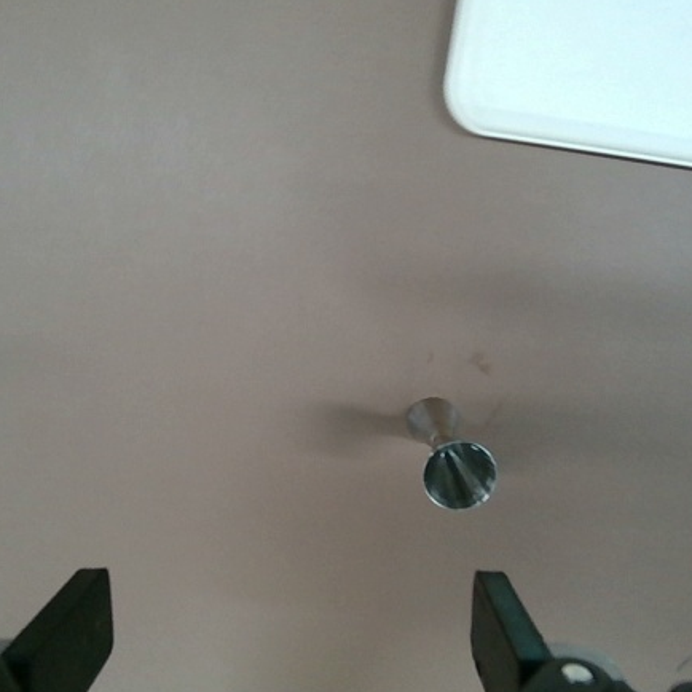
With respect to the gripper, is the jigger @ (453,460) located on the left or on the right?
Right
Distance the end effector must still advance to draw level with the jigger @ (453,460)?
0.230 m
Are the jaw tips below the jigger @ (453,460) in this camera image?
Yes
